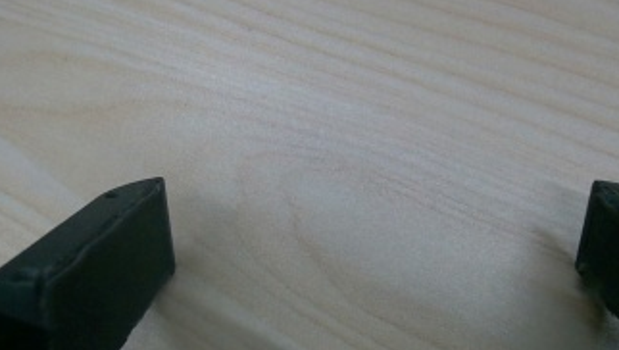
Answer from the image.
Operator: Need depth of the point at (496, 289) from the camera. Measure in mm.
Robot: around 92 mm
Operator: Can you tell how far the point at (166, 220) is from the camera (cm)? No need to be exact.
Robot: around 8 cm
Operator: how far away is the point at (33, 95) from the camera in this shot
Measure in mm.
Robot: around 123 mm
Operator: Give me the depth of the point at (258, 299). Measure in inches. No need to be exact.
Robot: around 4 in
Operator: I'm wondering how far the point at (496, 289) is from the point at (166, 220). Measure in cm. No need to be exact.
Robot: around 7 cm
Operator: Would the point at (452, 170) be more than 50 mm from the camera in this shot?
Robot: yes
